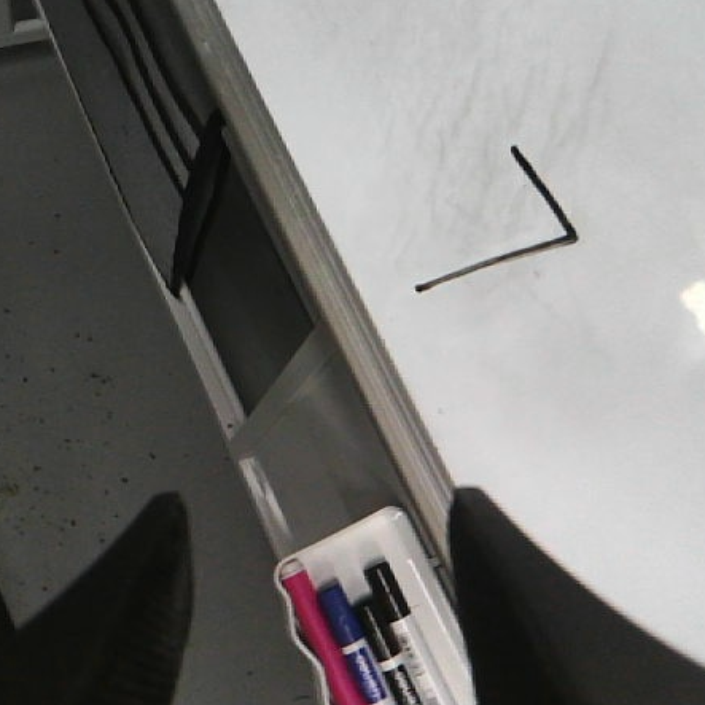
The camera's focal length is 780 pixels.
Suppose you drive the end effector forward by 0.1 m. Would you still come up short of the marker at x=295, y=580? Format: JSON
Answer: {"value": true}
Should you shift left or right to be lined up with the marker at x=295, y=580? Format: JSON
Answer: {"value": "left"}
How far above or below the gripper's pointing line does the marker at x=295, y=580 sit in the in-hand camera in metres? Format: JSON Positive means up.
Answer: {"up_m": -0.207}
